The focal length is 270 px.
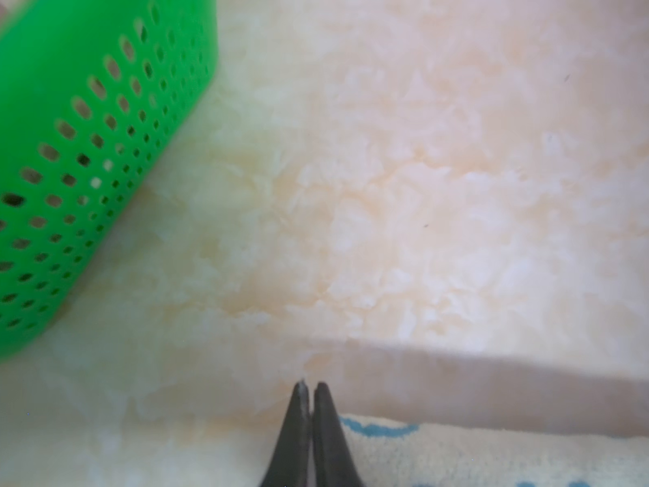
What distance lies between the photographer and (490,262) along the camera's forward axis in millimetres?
156

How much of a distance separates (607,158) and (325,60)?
0.184 m

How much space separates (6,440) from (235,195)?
142 millimetres

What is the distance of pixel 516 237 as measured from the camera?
16.1 centimetres

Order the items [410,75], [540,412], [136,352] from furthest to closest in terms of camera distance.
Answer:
[410,75] > [540,412] > [136,352]

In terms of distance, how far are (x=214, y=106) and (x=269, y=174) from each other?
0.049 metres

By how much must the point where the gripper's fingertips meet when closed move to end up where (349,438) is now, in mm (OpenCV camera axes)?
(16, 25, 20)

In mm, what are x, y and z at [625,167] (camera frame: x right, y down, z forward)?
(186, -44, 180)

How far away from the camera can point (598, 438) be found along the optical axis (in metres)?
0.145

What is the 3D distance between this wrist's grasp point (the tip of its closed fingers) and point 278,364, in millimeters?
42

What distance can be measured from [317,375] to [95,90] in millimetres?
132

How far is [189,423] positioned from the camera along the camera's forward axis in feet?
0.400

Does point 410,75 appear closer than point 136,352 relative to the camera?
No

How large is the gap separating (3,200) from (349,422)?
5.66 inches

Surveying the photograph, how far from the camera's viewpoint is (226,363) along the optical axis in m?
0.129

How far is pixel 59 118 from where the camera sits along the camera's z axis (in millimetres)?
67

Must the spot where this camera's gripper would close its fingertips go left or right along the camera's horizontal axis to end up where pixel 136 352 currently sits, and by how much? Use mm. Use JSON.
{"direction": "left", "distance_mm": 83}

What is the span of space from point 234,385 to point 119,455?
0.055 meters

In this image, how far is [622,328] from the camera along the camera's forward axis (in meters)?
0.159

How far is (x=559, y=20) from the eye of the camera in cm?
19.7

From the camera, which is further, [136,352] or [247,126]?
[247,126]

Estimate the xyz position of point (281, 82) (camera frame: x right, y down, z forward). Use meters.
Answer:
(-0.026, -0.089, 0.161)

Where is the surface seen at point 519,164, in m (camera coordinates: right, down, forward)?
(0.117, -0.045, 0.171)

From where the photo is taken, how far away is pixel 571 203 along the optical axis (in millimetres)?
170

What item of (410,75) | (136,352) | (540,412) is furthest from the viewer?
(410,75)

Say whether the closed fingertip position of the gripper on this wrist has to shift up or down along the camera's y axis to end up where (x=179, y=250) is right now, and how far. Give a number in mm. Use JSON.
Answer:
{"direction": "up", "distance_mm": 47}

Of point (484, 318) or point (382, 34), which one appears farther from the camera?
point (382, 34)
